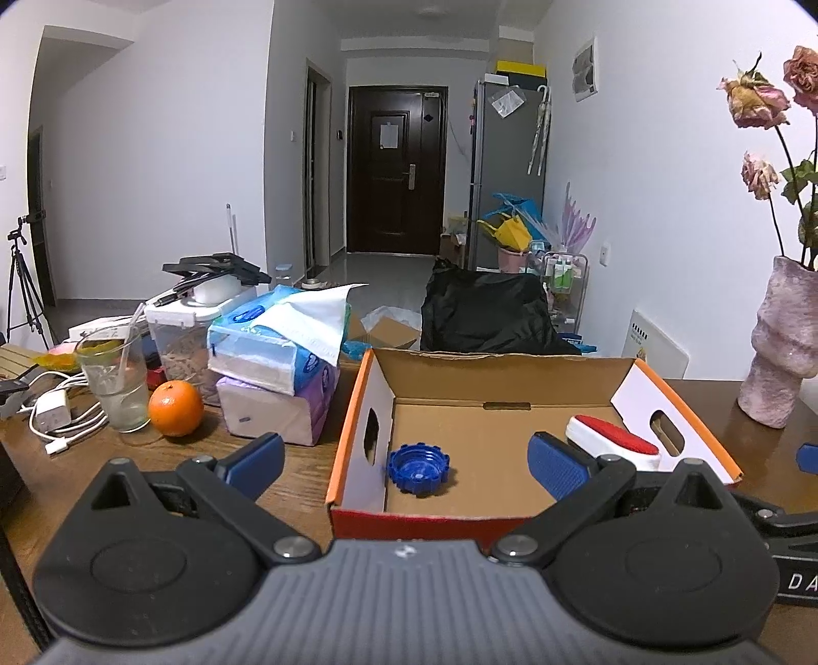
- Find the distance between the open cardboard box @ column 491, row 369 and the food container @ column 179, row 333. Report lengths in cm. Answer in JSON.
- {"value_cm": 34.8}
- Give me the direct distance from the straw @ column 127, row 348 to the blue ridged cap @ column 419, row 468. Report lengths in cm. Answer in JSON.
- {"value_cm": 32.8}
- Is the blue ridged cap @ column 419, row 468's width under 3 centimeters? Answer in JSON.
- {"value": false}
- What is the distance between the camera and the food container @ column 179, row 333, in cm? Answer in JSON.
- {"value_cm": 36.6}
